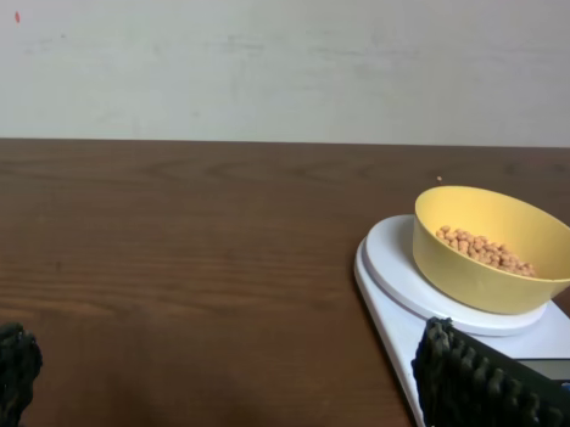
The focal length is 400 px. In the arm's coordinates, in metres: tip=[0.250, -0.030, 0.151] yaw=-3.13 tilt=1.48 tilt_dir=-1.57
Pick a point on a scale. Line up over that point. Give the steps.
Scale: pixel (537, 336)
Spot straight below the gripper: below the image
Gap right in the image ~ 0.234 m
Gap up in the image ~ 0.131 m
Image right, in the arm's axes = (cos(yaw), sin(yaw)) = (cos(-3.13), sin(-3.13)) = (-1.000, -0.012)
Image up, in the arm's axes = (-sin(yaw), cos(yaw)) = (0.012, -1.000)
Move = gap right * image right + gap up * image up = 0.234 * (-1.000, -0.012) + 0.131 * (0.012, -1.000) = (-0.232, -0.134) m
Target = tip + move = (0.250, -0.030) + (-0.232, -0.134) = (0.018, -0.164) m
Length of the move = sqrt((-0.232)**2 + (-0.134)**2) = 0.268 m
Already lined up (within 0.02 m)? 0.268 >= 0.02, so no
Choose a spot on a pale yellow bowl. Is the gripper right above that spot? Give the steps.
Pale yellow bowl: pixel (480, 212)
Spot straight below the gripper: below the image
Gap right in the image ~ 0.227 m
Gap up in the image ~ 0.230 m
Image right, in the arm's axes = (cos(yaw), sin(yaw)) = (cos(-3.13), sin(-3.13)) = (-1.000, -0.012)
Image up, in the arm's axes = (-sin(yaw), cos(yaw)) = (0.012, -1.000)
Move = gap right * image right + gap up * image up = 0.227 * (-1.000, -0.012) + 0.230 * (0.012, -1.000) = (-0.224, -0.233) m
Target = tip + move = (0.250, -0.030) + (-0.224, -0.233) = (0.026, -0.263) m
Length of the move = sqrt((-0.224)**2 + (-0.233)**2) = 0.323 m
Lined up (within 0.02 m)? 0.323 >= 0.02, so no
